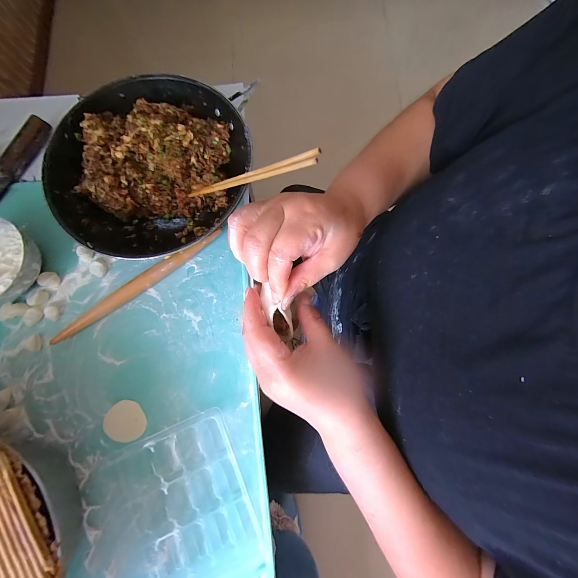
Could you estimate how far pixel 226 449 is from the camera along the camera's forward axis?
1.256ft

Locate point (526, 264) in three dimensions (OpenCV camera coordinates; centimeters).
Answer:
(14.1, -1.4, 14.6)

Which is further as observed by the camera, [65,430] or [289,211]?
[65,430]

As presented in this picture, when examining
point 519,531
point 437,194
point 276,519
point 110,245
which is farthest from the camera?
point 276,519

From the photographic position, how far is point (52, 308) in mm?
413

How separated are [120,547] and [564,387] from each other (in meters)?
0.56

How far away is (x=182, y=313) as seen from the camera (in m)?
0.42

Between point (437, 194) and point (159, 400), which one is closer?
point (437, 194)

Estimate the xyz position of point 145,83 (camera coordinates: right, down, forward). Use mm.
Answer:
(-241, -344, 412)

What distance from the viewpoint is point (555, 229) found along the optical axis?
13.8 cm

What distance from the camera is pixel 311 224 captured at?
166 mm

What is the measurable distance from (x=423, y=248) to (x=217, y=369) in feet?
1.15

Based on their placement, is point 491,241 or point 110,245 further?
point 110,245

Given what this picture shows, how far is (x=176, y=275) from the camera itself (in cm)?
43.6

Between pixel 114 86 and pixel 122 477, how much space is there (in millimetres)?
619

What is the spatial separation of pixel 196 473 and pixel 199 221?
0.41 m

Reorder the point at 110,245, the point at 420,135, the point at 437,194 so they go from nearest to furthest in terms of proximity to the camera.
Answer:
the point at 437,194, the point at 420,135, the point at 110,245

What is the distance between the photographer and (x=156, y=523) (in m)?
0.35

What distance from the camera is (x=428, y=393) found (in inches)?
6.84

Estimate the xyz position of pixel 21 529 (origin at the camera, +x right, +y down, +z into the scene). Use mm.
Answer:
(-285, 256, 261)

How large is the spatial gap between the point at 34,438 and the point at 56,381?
8.6 cm

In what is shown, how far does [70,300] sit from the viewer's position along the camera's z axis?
42.9 cm

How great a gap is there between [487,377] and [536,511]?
0.07 meters
